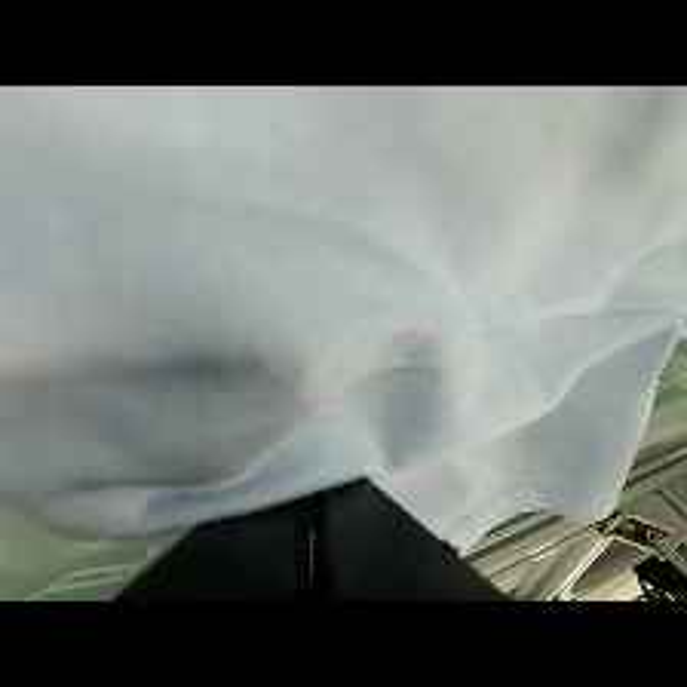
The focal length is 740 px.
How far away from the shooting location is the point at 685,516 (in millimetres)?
440
